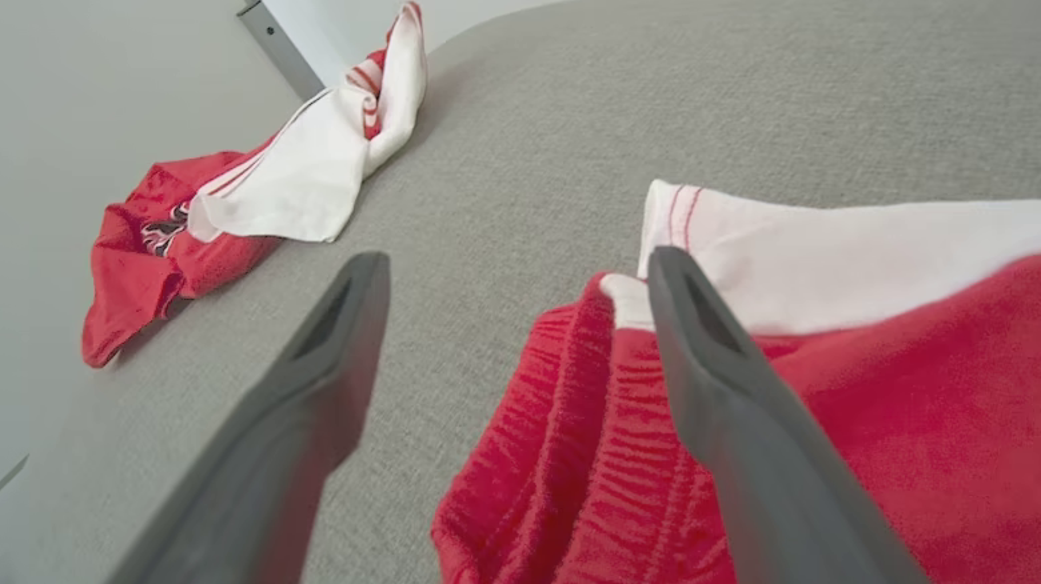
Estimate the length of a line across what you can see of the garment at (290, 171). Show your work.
True span ≈ 24.1 cm
Endpoints: (93, 297), (424, 86)
Apparent span = sqrt((424 - 93)^2 + (297 - 86)^2) = 393 px
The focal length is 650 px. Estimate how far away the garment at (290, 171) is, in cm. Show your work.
Depth = focal length * true span / apparent span = 650 * 24.1 / 393 = 39.9 cm
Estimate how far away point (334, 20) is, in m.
1.001
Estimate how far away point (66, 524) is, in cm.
31.6
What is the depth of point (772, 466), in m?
0.072
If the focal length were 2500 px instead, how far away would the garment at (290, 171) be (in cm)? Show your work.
Depth = focal length * true span / apparent span = 2500 * 24.1 / 393 = 153.3 cm
